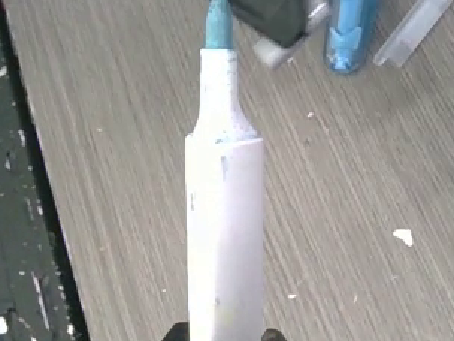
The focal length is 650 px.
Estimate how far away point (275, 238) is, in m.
0.336
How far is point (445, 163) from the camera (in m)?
0.301
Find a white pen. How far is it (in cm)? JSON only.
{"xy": [224, 142], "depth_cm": 10.0}
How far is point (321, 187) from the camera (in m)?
0.328
